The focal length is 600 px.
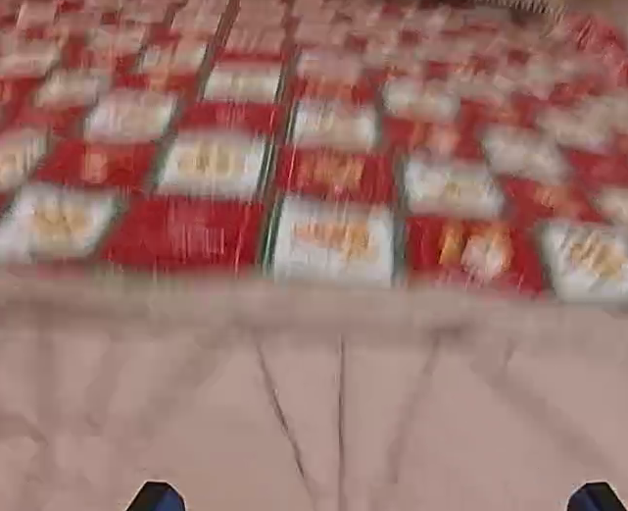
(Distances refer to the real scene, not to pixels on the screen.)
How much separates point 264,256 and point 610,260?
0.866 feet

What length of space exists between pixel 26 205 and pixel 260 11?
703 mm

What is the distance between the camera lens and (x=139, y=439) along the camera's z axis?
0.229 metres

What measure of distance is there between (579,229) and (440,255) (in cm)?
14.6

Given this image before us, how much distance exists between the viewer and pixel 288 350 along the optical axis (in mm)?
284

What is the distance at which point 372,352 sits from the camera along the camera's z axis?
0.290 m

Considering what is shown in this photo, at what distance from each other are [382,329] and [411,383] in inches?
1.45

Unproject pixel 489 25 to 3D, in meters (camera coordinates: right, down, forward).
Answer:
(0.353, -0.487, 1.160)

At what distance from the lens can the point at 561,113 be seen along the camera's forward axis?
2.363 feet

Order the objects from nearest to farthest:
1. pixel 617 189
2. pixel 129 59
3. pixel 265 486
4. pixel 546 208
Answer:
pixel 265 486 < pixel 546 208 < pixel 617 189 < pixel 129 59

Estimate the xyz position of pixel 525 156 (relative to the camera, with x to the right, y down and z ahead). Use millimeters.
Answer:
(209, -103, 574)

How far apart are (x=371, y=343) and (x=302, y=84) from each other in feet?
1.411

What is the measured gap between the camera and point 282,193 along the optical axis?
443 millimetres

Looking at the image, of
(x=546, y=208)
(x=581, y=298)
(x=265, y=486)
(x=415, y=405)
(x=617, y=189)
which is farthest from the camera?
(x=617, y=189)

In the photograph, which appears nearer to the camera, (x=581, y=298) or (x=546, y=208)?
(x=581, y=298)

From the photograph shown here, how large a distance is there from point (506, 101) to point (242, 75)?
325mm

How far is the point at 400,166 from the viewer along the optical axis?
508 mm

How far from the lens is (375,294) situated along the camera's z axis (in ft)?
1.046

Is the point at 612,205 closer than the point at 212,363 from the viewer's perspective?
No

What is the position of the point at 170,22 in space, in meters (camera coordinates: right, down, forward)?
(-0.228, -0.368, 0.880)

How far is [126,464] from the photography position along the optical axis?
21.7 cm

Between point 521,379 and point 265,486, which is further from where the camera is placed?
point 521,379

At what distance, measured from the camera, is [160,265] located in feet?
1.168
